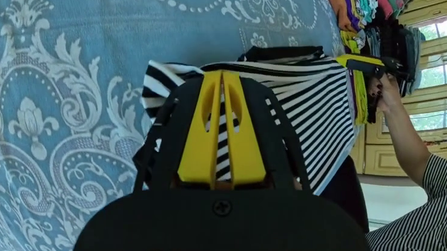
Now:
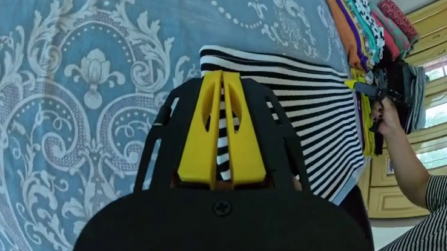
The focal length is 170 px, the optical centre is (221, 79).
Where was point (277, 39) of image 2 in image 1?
[244, 16]
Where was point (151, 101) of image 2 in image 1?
[89, 140]
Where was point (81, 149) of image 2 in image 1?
[47, 196]
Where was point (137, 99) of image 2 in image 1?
[75, 141]
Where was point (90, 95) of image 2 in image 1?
[35, 147]
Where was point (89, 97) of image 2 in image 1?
[35, 150]
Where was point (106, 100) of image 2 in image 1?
[49, 148]
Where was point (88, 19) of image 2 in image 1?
[10, 66]
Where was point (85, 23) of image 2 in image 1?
[9, 71]
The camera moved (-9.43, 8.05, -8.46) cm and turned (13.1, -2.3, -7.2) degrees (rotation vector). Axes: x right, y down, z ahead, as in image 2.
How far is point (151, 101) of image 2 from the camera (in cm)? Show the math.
In image 1: (89, 140)
Lens distortion: too large to triangulate
Depth by eye ≈ 28.5 cm
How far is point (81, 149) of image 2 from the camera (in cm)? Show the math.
In image 1: (47, 196)
Lens distortion: too large to triangulate
Depth by eye ≈ 19.7 cm
